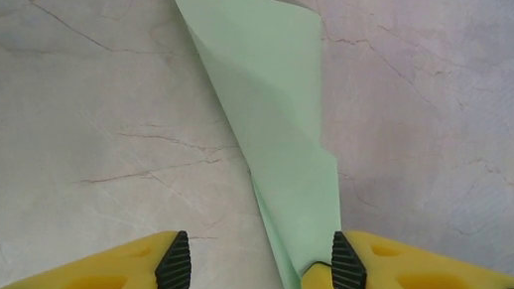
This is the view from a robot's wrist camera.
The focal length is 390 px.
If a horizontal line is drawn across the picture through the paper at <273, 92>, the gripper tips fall below it.
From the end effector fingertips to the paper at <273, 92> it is 10.9 centimeters.
